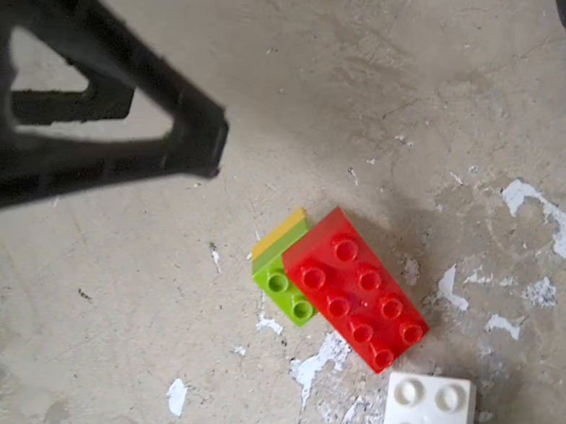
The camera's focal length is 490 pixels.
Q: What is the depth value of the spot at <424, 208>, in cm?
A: Roughly 24.4 centimetres.
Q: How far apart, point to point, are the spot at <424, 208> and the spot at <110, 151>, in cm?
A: roughly 15.4 centimetres
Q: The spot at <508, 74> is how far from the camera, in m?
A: Depth: 0.252 metres.
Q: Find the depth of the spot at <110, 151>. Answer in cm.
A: Its depth is about 14.2 centimetres.
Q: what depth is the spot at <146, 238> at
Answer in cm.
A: The spot at <146, 238> sits about 32.2 centimetres away.
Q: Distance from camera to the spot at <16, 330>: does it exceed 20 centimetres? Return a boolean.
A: true
